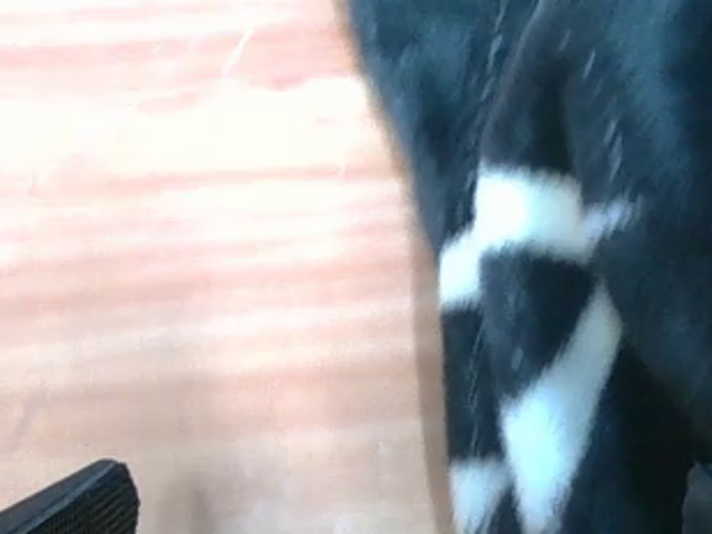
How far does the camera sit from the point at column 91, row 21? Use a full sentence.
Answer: Looking through the camera, the point at column 91, row 21 is about 21.3 centimeters away.
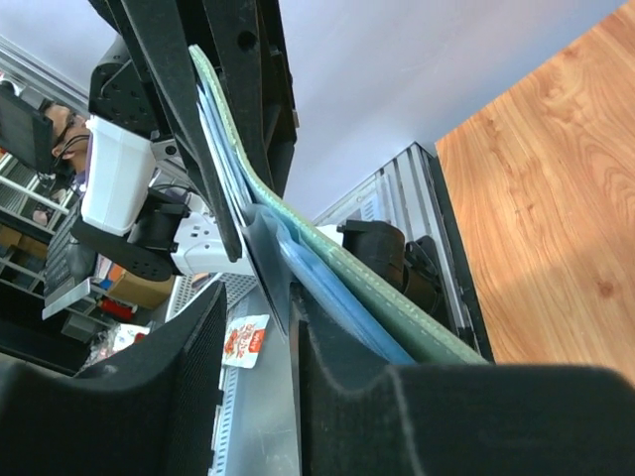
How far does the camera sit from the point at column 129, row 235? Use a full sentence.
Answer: Looking through the camera, the point at column 129, row 235 is about 45.1 centimeters away.
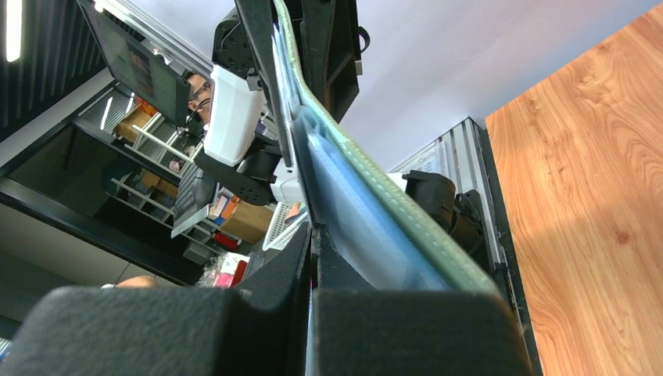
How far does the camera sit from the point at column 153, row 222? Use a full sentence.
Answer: Looking through the camera, the point at column 153, row 222 is about 433.4 centimeters away.
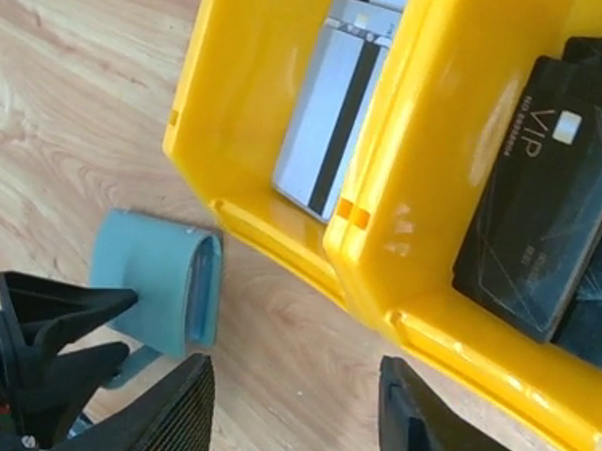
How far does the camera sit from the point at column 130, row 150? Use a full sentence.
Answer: Looking through the camera, the point at column 130, row 150 is about 48.9 centimeters away.
